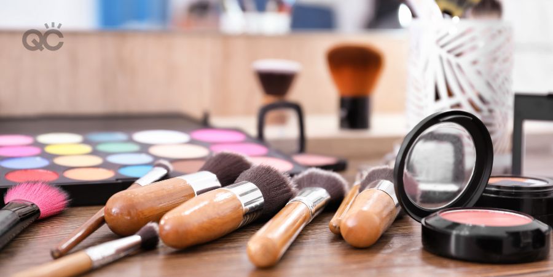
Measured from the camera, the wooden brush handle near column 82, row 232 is 555 mm away.
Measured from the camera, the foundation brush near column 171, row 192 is 585 mm away.
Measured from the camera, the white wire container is 761 mm away.
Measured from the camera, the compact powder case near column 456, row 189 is 645 mm away.
